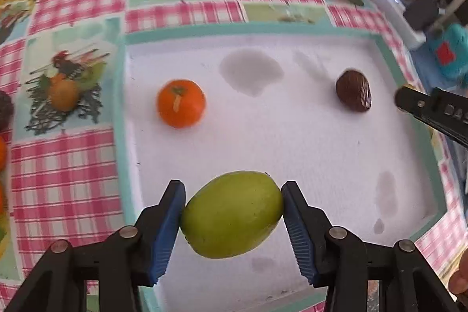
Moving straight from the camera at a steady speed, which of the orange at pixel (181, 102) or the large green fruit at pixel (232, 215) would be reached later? the orange
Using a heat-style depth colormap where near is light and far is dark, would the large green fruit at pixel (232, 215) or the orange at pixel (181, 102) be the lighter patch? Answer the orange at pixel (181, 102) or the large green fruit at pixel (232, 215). the large green fruit
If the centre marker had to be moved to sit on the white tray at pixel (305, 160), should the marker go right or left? right
